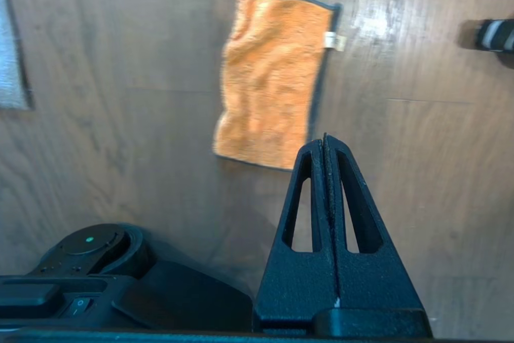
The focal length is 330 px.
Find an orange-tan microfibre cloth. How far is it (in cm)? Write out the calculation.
Pixel: (273, 50)
Opposite edges: (222, 67), (320, 89)
Apparent size = √((320 - 222)² + (89 - 67)²) = 100 px
Real size ≈ 13.7 cm
Distance from the camera = focal length × real size / apparent size = 330 × 13.7 / 100 = 45.2 cm
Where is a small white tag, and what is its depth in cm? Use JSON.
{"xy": [334, 40], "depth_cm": 42.8}
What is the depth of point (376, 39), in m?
0.437
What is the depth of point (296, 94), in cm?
45.5
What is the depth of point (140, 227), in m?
0.552
